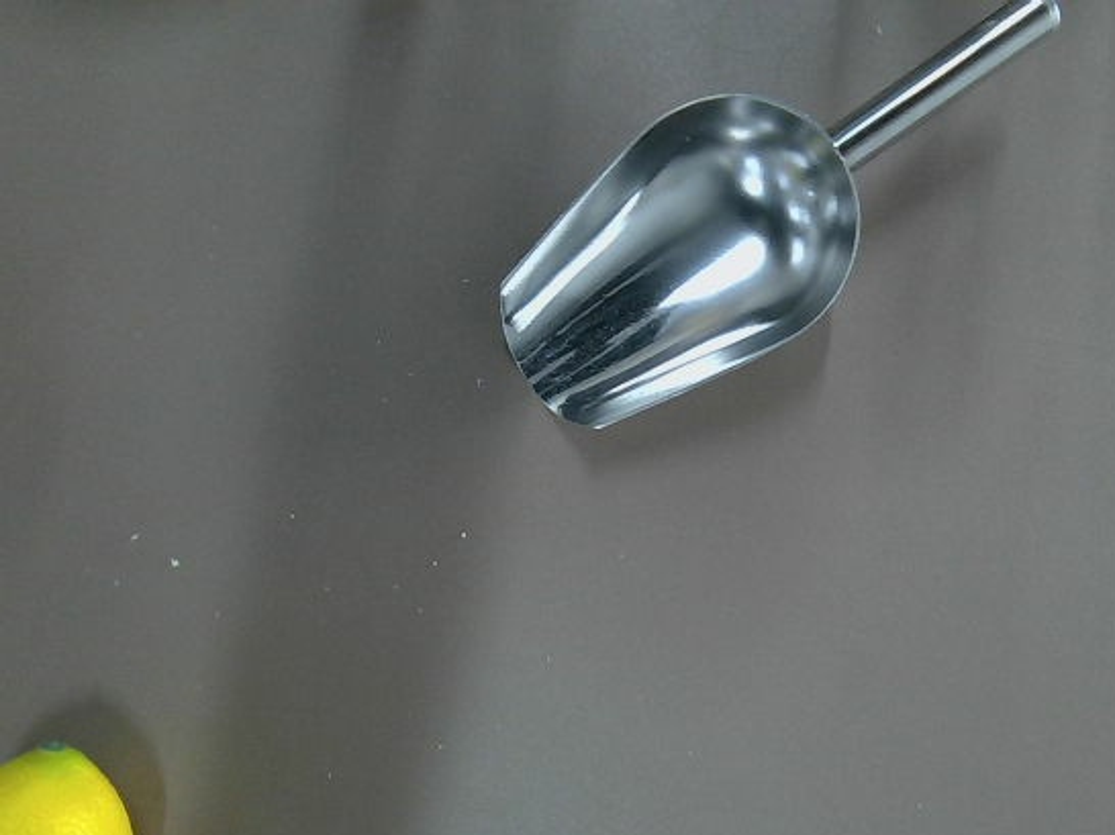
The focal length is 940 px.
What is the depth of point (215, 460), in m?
0.387
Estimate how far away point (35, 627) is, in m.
0.383
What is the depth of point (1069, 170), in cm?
40.1
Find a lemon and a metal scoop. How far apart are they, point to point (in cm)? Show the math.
Lemon: pixel (66, 831), depth ~ 33.9 cm
Metal scoop: pixel (709, 243), depth ~ 36.9 cm
Difference across the image ~ 32.0 cm
Depth difference = 36.9 - 33.9 = 3.0 cm
Total distance = sqrt(difference across the image**2 + depth difference**2) = sqrt(32.0**2 + 3.0**2) = 32.1 cm
